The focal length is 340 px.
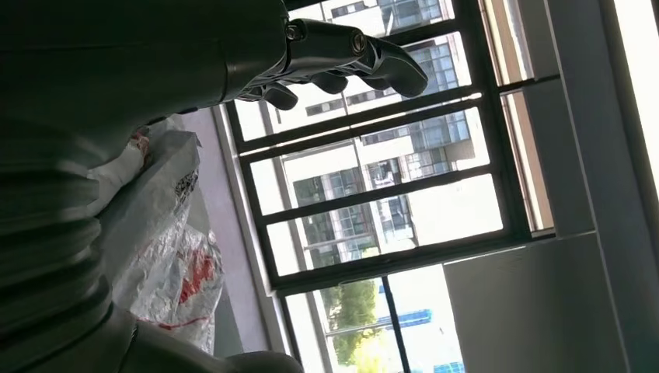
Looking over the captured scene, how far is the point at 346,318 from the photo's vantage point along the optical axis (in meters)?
3.231

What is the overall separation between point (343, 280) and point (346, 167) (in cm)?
108.1

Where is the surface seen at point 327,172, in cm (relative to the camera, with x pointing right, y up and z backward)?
(-4.0, 16.9, -325.3)

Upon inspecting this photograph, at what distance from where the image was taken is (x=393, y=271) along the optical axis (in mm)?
3094

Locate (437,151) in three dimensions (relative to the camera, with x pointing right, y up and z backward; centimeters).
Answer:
(97.0, 34.4, -305.5)

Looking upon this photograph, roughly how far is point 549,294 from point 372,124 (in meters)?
2.082

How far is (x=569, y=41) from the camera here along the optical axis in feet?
8.127

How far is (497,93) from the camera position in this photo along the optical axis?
290.0cm

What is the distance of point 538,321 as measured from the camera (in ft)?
8.985

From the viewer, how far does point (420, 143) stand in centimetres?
308.5

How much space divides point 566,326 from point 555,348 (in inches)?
8.02

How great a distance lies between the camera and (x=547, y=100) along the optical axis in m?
2.711

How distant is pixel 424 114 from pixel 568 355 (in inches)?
91.61

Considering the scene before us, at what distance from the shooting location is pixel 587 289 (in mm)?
2657

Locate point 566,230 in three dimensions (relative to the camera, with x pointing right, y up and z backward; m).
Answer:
(1.907, -0.331, -2.687)

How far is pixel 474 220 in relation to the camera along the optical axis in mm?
2980

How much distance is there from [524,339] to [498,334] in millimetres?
204

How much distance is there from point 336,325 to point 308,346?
14.72 inches
